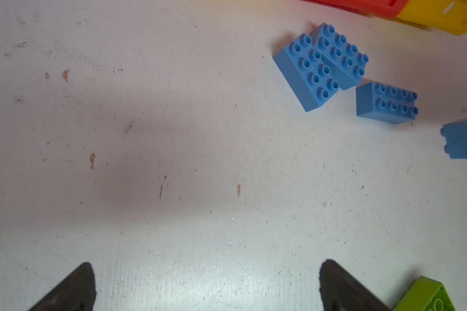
(1) The blue brick near column 345, row 60 is how far from the camera? In millimeters, please. Digits only.
Solution: 225
(2) Whats the length of the blue brick near column 345, row 60
In millimeters, please. Digits only.
Solution: 68
(3) Kindly provide the distance between the blue lego near column 383, row 103 and the yellow bin near column 453, row 12. In millimeters, please. Digits only.
Solution: 144
